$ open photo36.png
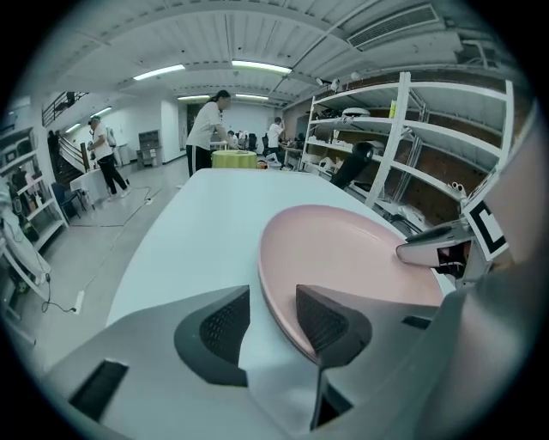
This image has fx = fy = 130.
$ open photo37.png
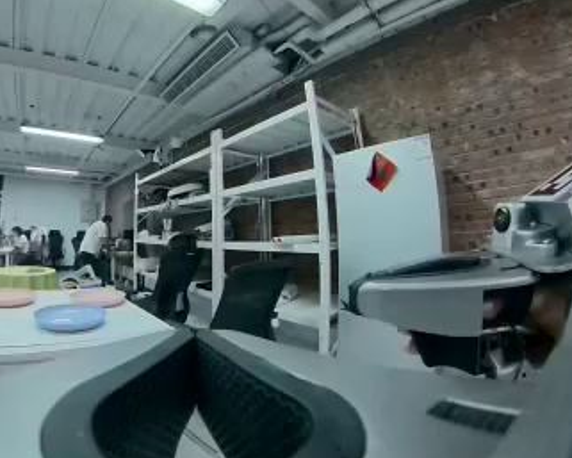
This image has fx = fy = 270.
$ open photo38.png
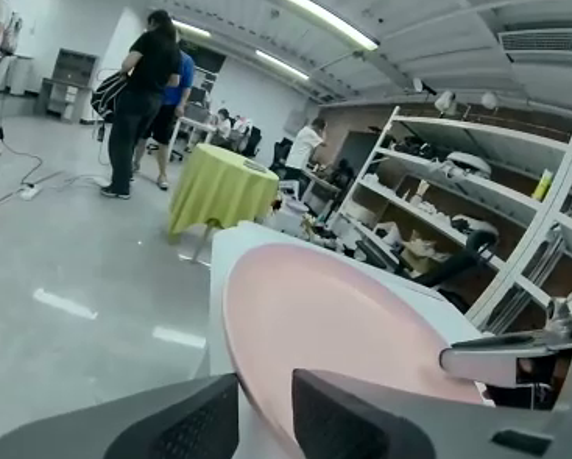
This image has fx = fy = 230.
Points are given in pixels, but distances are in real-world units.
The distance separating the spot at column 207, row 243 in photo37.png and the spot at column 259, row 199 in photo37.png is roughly seven hundred nineteen millimetres.
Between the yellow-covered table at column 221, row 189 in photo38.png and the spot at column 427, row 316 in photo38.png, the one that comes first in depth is the spot at column 427, row 316 in photo38.png.
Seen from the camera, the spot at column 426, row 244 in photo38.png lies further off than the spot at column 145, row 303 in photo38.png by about seven hundred thirty-eight millimetres.
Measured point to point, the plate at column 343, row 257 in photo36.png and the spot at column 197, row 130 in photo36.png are one thousand seven hundred eighty-one millimetres apart.
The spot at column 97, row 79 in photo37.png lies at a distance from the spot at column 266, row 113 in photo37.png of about one thousand eight hundred seventy-four millimetres.
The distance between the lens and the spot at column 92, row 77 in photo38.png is three thousand one hundred eighty-five millimetres.
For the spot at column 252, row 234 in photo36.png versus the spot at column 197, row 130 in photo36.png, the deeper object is the spot at column 197, row 130 in photo36.png.
